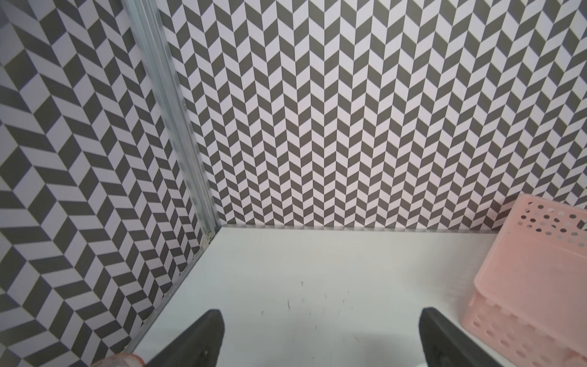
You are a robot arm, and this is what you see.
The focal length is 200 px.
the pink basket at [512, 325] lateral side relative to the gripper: Right
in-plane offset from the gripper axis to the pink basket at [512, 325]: Right 22.4cm, down 13.4cm
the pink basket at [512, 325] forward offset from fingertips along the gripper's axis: 7.8cm
